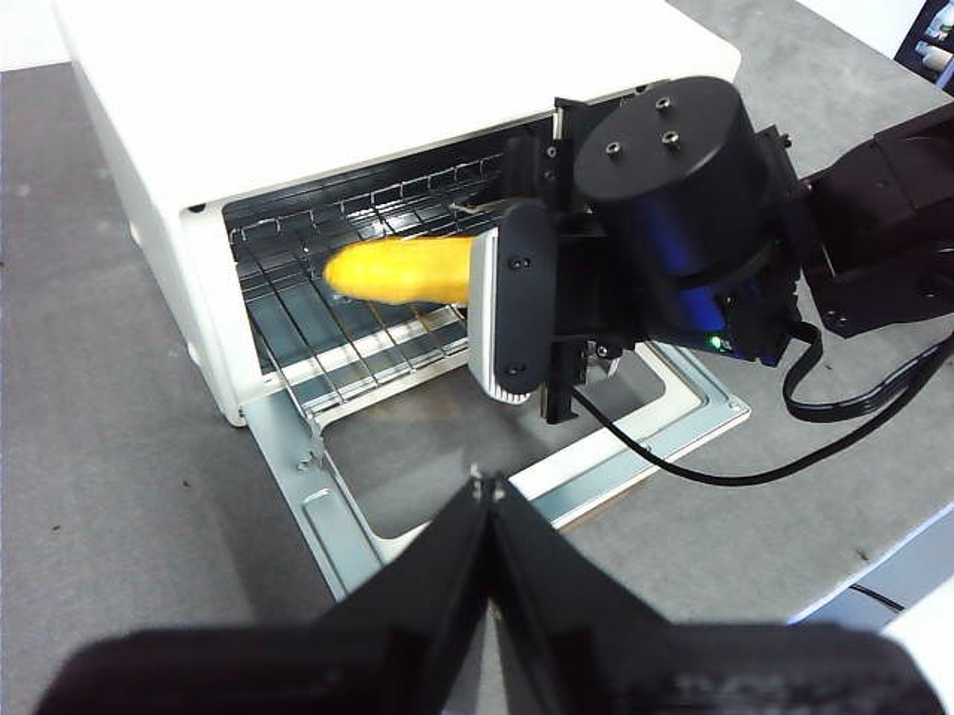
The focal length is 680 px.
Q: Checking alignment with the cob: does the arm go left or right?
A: left
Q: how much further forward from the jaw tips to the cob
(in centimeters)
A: 24.1
